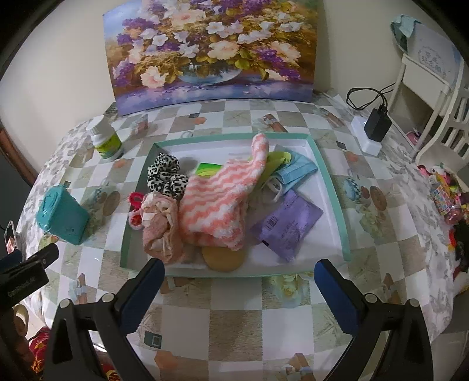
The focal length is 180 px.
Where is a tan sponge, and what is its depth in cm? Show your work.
Location: (222, 258)
Edges: (202, 258), (244, 261)
Span in pixels = √((244 - 202)² + (261 - 258)²) = 42 px
True span ≈ 5.2 cm
Distance = focal length · true span / span in pixels = 180 · 5.2 / 42 = 22.3 cm
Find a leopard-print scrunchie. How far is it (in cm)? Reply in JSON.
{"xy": [166, 175], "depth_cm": 26.4}
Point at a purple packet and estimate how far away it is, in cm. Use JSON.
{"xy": [287, 224], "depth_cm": 22.5}
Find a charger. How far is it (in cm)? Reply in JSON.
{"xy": [372, 129], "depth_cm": 28.2}
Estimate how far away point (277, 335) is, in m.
0.174
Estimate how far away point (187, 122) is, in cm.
37.7
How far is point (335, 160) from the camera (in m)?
0.306
